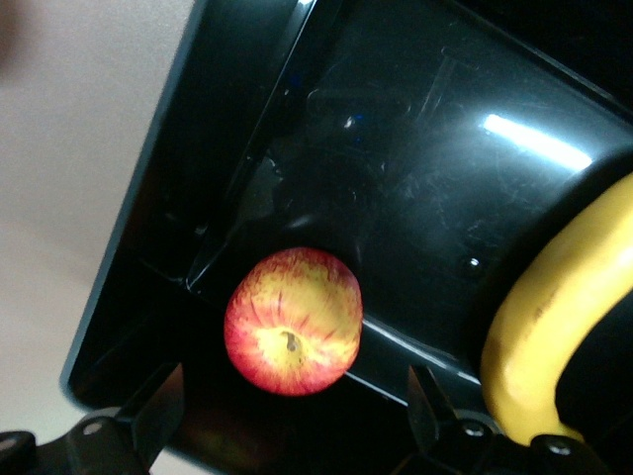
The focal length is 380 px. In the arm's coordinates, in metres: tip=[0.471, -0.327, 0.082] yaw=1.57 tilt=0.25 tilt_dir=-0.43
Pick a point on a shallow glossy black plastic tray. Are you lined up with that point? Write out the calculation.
Shallow glossy black plastic tray: pixel (169, 228)
Going straight down, the gripper lands at: (303, 355)
Gap right in the picture ≈ -0.063 m
Gap up in the picture ≈ 0.061 m
Picture right, in the arm's axes = (cos(yaw), sin(yaw)) = (cos(1.57), sin(1.57)) = (0.001, 1.000)
Picture up, in the arm's axes = (-sin(yaw), cos(yaw)) = (-1.000, 0.001)
Move = gap right × picture right + gap up × picture up = -0.063 × (0.001, 1.000) + 0.061 × (-1.000, 0.001) = (-0.061, -0.063) m
New position = tip + move = (0.471, -0.327) + (-0.061, -0.063) = (0.410, -0.390) m
Distance to move = √((-0.061)² + (-0.063)²) = 0.088 m
Lined up (within 0.02 m)? 0.088 ≥ 0.02, so no
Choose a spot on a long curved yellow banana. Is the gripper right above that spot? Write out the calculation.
Long curved yellow banana: pixel (554, 327)
Going straight down, the gripper lands at: (303, 355)
Gap right in the picture ≈ 0.126 m
Gap up in the picture ≈ 0.005 m
Picture right, in the arm's axes = (cos(yaw), sin(yaw)) = (cos(1.57), sin(1.57)) = (0.001, 1.000)
Picture up, in the arm's axes = (-sin(yaw), cos(yaw)) = (-1.000, 0.001)
Move = gap right × picture right + gap up × picture up = 0.126 × (0.001, 1.000) + 0.005 × (-1.000, 0.001) = (-0.005, 0.126) m
New position = tip + move = (0.471, -0.327) + (-0.005, 0.126) = (0.466, -0.201) m
Distance to move = √((-0.005)² + 0.126²) = 0.126 m
Lined up (within 0.02 m)? 0.126 ≥ 0.02, so no
